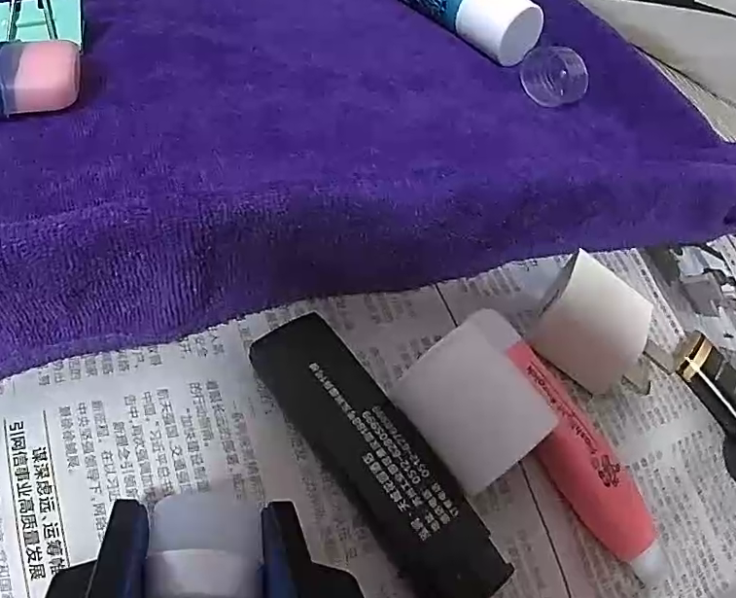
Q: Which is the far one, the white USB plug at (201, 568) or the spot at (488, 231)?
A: The spot at (488, 231)
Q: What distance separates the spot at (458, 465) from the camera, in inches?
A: 5 inches
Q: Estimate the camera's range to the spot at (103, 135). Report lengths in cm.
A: 18 centimeters
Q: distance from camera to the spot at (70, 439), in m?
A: 0.12 meters
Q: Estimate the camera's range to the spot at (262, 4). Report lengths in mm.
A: 254 millimeters
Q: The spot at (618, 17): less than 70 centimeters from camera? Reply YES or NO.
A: YES
